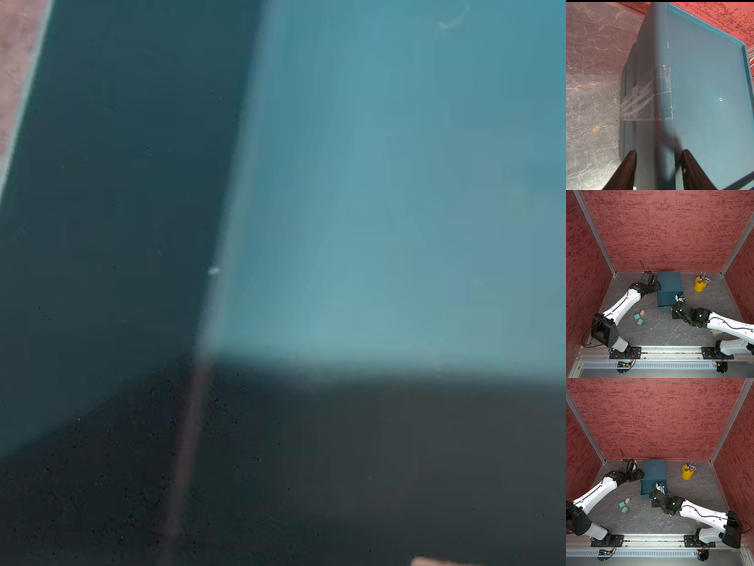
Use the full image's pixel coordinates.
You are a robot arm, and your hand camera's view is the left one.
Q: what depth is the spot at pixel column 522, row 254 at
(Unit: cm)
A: 13.0
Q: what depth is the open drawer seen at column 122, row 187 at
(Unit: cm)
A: 15.4
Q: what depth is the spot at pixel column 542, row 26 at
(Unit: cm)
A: 14.0
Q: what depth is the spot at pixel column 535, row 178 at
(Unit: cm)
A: 13.3
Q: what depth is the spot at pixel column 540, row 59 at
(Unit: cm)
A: 13.9
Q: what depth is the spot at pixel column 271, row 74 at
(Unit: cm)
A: 17.8
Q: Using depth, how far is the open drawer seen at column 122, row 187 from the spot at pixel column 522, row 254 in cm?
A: 8.9
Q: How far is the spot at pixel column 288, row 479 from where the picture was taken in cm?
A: 14.7
